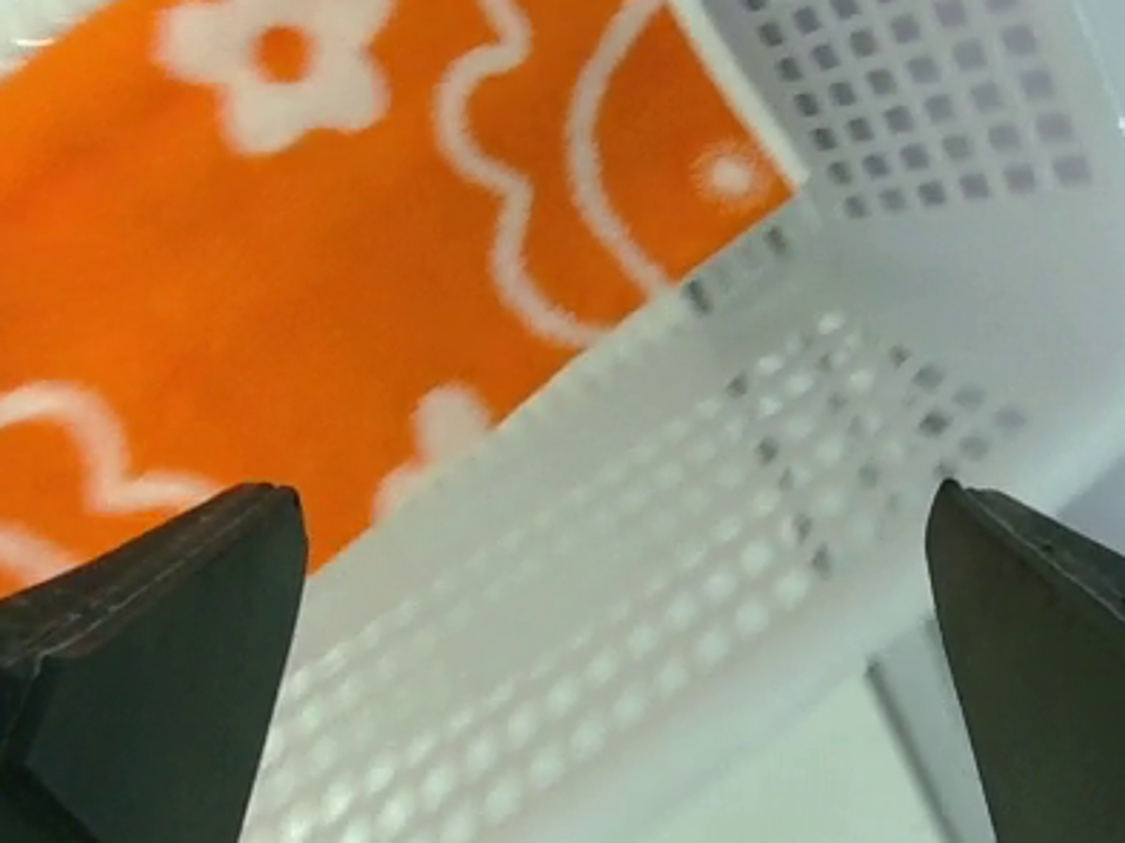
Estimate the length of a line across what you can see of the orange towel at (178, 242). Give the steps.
Actual span ≈ 12.3 cm
Opposite edges: (45, 53), (373, 517)
Span in the image = sqrt((373 - 45)^2 + (517 - 53)^2) = 568 px
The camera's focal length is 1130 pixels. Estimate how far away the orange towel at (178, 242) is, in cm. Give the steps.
Distance from the camera = focal length * actual span / span in the image = 1130 * 12.3 / 568 = 24.5 cm
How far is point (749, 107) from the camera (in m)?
0.274
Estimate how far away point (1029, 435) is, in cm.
23.9
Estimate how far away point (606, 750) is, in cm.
21.9
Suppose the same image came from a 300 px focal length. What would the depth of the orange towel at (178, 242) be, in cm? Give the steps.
Distance from the camera = focal length * actual span / span in the image = 300 * 12.3 / 568 = 6.5 cm
